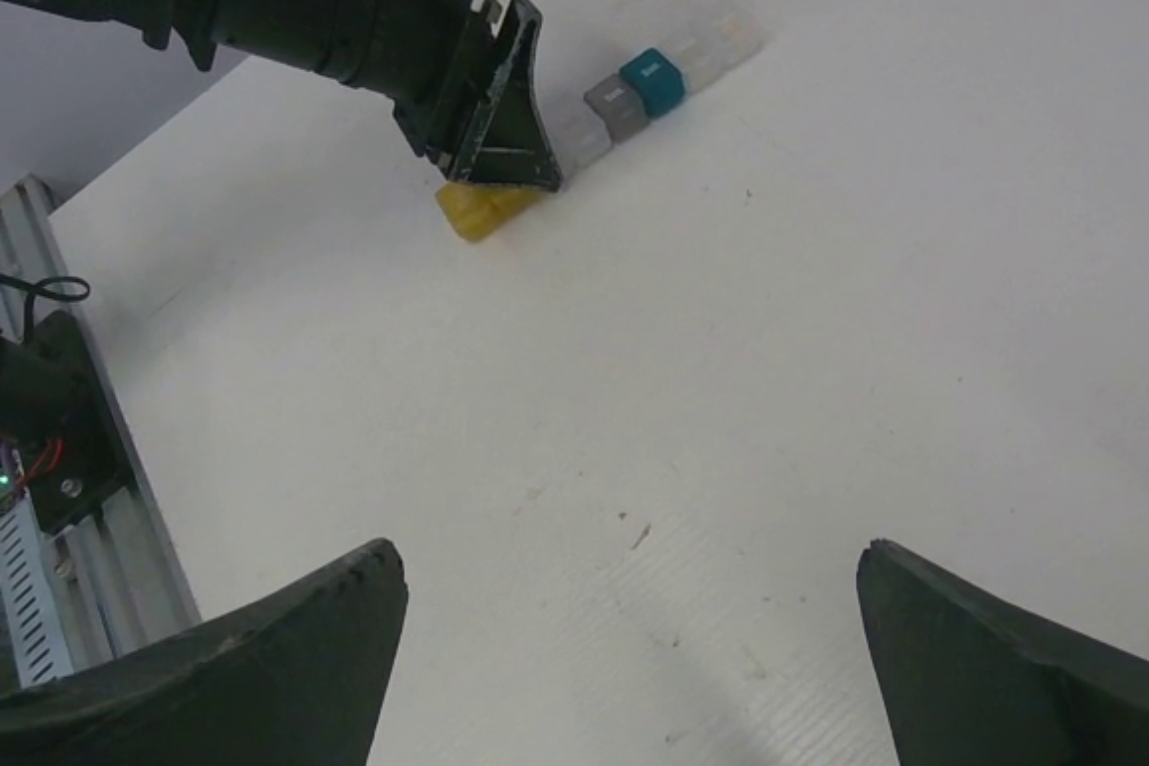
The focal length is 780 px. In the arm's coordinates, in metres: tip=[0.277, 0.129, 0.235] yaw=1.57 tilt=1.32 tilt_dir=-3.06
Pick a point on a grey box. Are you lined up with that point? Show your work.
Grey box: pixel (618, 102)
Spot straight below the gripper: (781, 704)
Gap right in the picture ≈ -0.075 m
Gap up in the picture ≈ 0.372 m
Picture right, in the arm's axes = (cos(yaw), sin(yaw)) = (cos(1.57), sin(1.57)) = (0.001, 1.000)
Picture up, in the arm's axes = (-sin(yaw), cos(yaw)) = (-1.000, 0.001)
Move = gap right × picture right + gap up × picture up = -0.075 × (0.001, 1.000) + 0.372 × (-1.000, 0.001) = (-0.372, -0.075) m
Goal = tip + move = (0.277, 0.129) + (-0.372, -0.075) = (-0.095, 0.054) m
Length of the move = √((-0.372)² + (-0.075)²) = 0.379 m
Lined up (within 0.02 m)? 0.379 ≥ 0.02, so no
